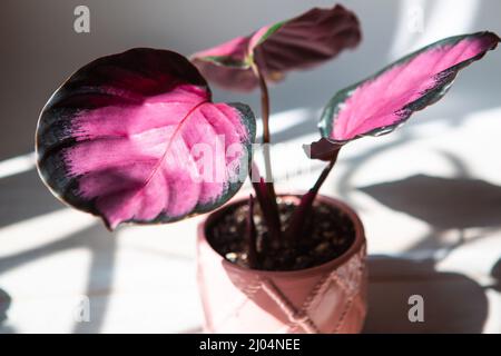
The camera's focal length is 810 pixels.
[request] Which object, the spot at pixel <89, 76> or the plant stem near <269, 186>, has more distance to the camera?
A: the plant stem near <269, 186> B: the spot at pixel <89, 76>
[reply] A
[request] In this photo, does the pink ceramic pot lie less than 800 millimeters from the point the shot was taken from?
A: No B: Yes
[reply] B
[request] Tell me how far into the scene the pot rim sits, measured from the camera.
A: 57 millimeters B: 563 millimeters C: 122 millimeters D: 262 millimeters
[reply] B
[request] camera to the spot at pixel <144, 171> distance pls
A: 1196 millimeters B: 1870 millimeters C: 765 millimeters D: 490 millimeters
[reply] D
